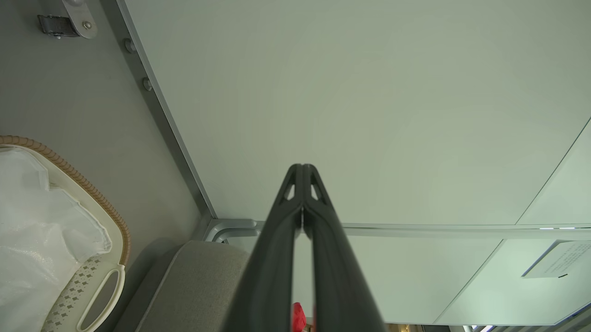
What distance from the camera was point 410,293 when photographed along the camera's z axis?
1.155 m

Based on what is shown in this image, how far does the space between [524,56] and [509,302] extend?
1.385m

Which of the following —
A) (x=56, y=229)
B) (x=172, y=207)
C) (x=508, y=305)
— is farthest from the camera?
(x=508, y=305)

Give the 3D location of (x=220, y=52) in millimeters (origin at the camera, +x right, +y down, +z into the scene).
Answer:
(-180, -246, 526)

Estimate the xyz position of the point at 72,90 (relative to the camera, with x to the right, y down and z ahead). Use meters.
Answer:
(-0.463, -0.138, 0.441)

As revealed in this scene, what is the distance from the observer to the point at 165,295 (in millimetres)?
516

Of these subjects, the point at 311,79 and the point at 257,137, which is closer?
the point at 311,79

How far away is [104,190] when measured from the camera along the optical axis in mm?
513

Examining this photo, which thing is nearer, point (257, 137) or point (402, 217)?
point (257, 137)

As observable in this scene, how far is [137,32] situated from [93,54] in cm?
10.8

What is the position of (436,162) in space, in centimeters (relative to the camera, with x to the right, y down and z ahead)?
(40.6, 1.4, 65.5)

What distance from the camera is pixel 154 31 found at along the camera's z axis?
19.98 inches

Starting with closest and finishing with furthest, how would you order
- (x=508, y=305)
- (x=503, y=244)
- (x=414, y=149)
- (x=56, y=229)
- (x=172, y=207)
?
(x=56, y=229), (x=414, y=149), (x=172, y=207), (x=503, y=244), (x=508, y=305)

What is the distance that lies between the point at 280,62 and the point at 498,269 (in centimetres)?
125.7

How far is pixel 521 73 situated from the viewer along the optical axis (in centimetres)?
48.5

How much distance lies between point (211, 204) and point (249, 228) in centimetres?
17.5

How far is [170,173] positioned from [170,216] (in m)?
0.146

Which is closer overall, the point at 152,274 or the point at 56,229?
the point at 56,229

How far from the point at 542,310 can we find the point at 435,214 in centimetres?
120.7

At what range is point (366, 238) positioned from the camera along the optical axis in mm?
898

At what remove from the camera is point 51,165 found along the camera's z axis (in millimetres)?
298

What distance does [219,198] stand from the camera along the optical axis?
0.846 meters

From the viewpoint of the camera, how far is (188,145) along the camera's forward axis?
2.304 ft
